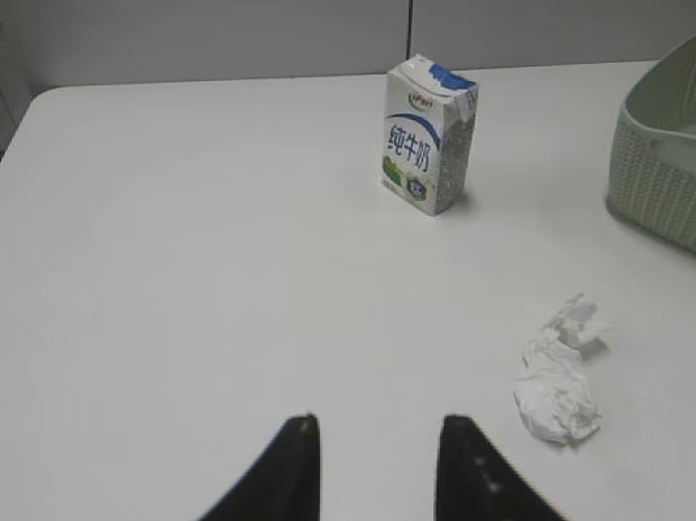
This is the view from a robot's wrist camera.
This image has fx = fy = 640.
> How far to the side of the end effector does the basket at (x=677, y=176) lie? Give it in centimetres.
right 21.2 cm
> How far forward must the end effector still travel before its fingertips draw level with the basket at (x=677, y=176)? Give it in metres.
approx. 0.352 m
